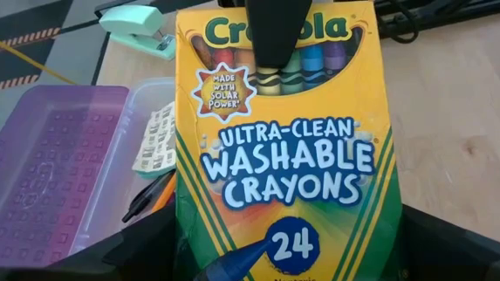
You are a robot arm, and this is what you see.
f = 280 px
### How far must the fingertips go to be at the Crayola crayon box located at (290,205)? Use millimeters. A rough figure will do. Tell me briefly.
Around 26 mm, I'd say.

